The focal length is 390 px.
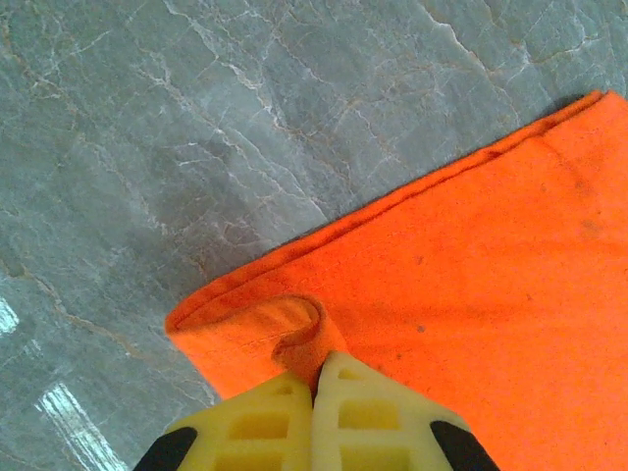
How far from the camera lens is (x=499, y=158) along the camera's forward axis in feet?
0.592

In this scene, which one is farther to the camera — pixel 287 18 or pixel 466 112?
pixel 466 112

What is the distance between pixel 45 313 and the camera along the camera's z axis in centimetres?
14.1

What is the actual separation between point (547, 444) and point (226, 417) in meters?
0.232

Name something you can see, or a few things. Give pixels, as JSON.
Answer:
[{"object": "cloth", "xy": [295, 335]}]

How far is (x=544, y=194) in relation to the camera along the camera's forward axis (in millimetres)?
189

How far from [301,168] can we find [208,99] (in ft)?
0.145

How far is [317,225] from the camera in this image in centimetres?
16.5

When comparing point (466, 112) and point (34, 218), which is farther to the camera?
point (466, 112)

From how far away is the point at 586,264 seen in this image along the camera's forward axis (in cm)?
20.1

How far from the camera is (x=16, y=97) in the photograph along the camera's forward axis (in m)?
0.128

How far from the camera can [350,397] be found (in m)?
0.072

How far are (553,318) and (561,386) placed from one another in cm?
4.3

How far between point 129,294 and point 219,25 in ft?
0.351

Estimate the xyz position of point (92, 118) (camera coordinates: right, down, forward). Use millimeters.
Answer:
(-76, -42, 135)

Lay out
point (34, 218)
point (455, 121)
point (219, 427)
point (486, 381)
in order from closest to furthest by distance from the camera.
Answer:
1. point (219, 427)
2. point (34, 218)
3. point (455, 121)
4. point (486, 381)

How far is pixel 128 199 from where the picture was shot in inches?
5.60

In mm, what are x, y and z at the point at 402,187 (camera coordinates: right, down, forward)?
(42, -22, 172)
